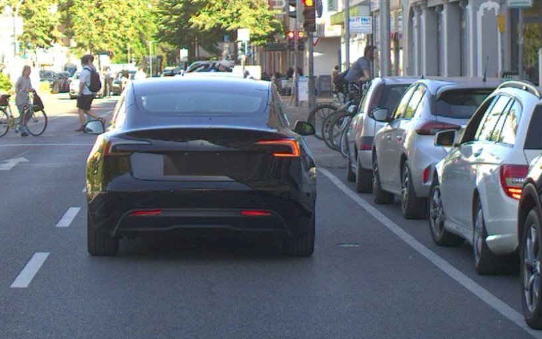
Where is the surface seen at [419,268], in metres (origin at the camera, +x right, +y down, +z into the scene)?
(1.17, 0.77, 18.03)

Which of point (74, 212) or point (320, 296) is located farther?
point (74, 212)

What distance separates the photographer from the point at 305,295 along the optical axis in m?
15.8

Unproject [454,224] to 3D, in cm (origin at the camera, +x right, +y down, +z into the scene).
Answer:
(159, 47, 2002)

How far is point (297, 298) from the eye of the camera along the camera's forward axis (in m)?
15.6

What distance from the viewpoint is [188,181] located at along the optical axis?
17.6 m

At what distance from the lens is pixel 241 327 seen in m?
13.7

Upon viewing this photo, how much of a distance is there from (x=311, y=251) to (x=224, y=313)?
359cm

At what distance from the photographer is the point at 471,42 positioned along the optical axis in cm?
5796

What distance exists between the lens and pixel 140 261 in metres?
18.3

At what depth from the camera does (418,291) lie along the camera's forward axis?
16202 millimetres

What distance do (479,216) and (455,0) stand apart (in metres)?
43.0

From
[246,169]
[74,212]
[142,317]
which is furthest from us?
[74,212]

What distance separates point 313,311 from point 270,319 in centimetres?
79

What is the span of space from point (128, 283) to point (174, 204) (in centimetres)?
125

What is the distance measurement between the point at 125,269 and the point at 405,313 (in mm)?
3538

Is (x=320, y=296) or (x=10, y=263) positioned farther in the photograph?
(x=10, y=263)

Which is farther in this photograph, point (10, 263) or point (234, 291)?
point (10, 263)

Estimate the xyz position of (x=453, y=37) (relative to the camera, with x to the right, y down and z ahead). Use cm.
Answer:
(501, -361, 6296)

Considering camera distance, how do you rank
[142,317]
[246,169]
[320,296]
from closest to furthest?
[142,317] → [320,296] → [246,169]

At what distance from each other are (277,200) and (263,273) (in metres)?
0.57

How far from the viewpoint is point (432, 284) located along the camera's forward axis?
1670 cm

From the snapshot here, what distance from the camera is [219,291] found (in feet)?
52.8
